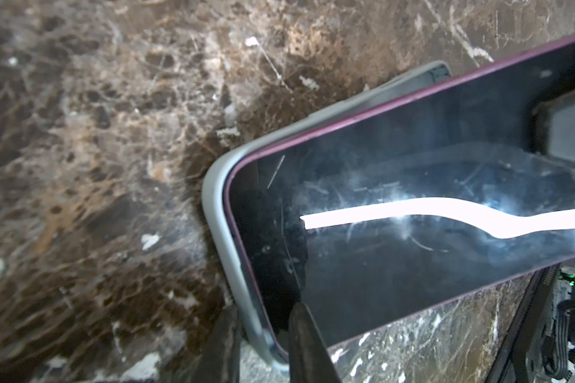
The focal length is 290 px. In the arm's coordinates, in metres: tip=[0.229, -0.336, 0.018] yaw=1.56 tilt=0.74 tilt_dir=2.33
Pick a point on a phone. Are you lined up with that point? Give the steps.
Phone: pixel (400, 200)
Going straight down, the gripper lands at: (260, 325)
Gap right in the picture ≈ 0.039 m
Gap up in the picture ≈ 0.037 m
Picture right, in the arm's axes = (cos(yaw), sin(yaw)) = (cos(1.56), sin(1.56)) = (0.011, 1.000)
Picture up, in the arm's axes = (-sin(yaw), cos(yaw)) = (-1.000, 0.011)
Move = gap right · picture right + gap up · picture up = 0.039 · (0.011, 1.000) + 0.037 · (-1.000, 0.011) = (-0.037, 0.039) m
New position = tip + move = (0.229, -0.336) + (-0.037, 0.039) = (0.192, -0.297) m
Distance to move = √((-0.037)² + 0.039²) = 0.054 m
Lined up (within 0.02 m)? 0.054 ≥ 0.02, so no
